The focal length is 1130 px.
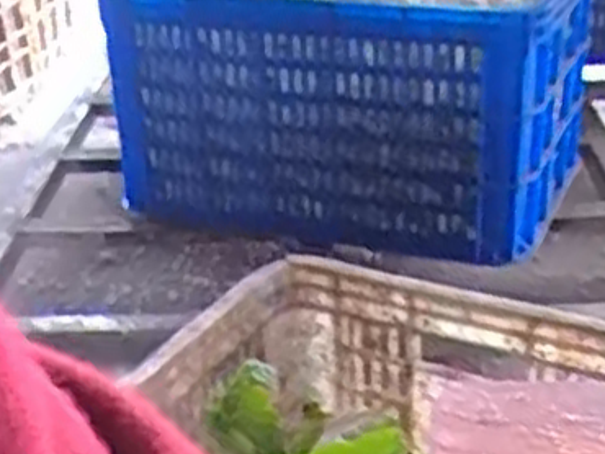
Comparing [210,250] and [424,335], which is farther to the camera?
[210,250]

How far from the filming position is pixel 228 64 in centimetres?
122.5

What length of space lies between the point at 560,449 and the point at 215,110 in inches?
30.29

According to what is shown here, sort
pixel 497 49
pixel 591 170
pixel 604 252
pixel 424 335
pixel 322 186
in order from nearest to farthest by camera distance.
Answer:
1. pixel 424 335
2. pixel 497 49
3. pixel 322 186
4. pixel 604 252
5. pixel 591 170

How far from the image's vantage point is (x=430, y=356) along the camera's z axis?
2.855ft

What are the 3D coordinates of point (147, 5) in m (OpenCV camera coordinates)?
(-0.171, -0.245, 1.250)

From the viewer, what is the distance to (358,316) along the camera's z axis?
89.2 centimetres

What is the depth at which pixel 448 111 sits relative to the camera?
1151mm

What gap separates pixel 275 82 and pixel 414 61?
0.515 ft

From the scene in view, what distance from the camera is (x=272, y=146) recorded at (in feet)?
4.07

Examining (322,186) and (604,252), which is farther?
(604,252)

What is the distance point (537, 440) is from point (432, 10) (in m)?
0.67

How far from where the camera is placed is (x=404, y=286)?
2.832 ft

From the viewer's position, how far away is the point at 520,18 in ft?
3.65

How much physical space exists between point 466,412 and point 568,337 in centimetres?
22.8

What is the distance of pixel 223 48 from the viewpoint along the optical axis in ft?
4.00

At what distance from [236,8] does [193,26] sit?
0.172ft

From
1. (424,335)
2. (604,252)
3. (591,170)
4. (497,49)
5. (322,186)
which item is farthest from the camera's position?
(591,170)

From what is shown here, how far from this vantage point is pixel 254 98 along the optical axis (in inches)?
48.32

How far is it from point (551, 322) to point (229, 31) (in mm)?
550

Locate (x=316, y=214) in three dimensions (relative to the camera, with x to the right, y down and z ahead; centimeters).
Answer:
(1.5, -1.4, 125.3)

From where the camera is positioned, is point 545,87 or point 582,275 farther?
point 582,275

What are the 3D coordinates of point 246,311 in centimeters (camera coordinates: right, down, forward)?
(-4.4, 6.6, 87.7)
